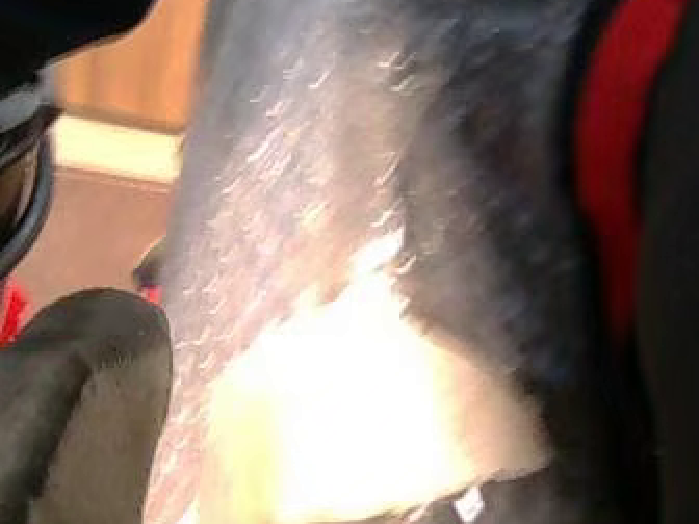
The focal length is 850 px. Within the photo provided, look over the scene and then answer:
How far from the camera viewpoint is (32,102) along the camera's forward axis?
40.4 cm

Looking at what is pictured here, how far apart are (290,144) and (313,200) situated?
0.061 ft

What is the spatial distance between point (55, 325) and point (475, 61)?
0.125 m

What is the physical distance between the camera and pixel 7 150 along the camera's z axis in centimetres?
41.1

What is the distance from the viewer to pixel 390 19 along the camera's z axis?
7.52 inches

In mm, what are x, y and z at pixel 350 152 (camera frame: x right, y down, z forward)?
(0, -21, 164)

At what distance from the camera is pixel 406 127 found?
16.5 cm

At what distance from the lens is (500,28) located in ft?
0.628

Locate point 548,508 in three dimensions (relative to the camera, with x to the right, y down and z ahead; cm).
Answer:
(2.6, 3.3, 10.8)

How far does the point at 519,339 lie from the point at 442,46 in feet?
0.266

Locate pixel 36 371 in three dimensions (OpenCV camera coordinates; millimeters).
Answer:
(-27, 9, 73)

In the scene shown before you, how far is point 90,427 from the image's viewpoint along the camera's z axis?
0.072 metres

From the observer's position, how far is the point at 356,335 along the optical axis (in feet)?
0.440

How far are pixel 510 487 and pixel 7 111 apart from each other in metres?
0.346

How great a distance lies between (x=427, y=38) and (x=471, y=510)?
0.112 m

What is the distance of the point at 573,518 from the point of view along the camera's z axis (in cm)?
10.6

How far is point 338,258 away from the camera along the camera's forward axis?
0.483 feet

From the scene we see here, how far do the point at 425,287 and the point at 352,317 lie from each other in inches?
0.51
